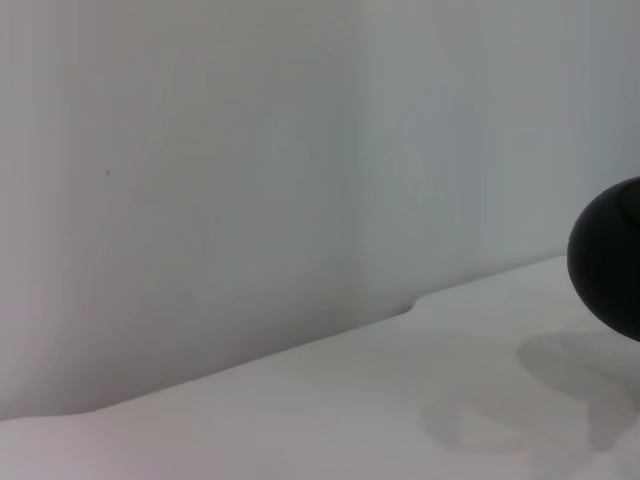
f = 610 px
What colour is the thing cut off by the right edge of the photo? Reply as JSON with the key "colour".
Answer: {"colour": "black"}
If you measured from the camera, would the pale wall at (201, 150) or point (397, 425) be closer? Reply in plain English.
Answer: That would be point (397, 425).
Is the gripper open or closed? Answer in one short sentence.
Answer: It can't be told from this photo, as no pair of gripper jaws is clearly in view.
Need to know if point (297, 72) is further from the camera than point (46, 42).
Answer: yes
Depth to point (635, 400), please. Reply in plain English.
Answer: Roughly 427 mm.
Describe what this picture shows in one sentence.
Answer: A smooth, dark rounded object is partly in view at the right edge, above a white surface with faint shadows on it, in front of a plain pale backdrop.
